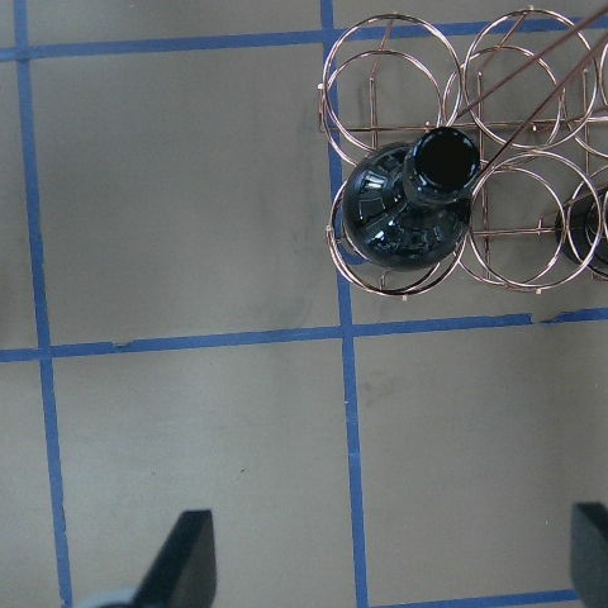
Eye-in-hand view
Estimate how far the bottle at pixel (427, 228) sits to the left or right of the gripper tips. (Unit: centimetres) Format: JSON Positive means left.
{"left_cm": -3.1}
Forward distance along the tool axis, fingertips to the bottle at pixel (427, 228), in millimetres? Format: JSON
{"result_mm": 154}
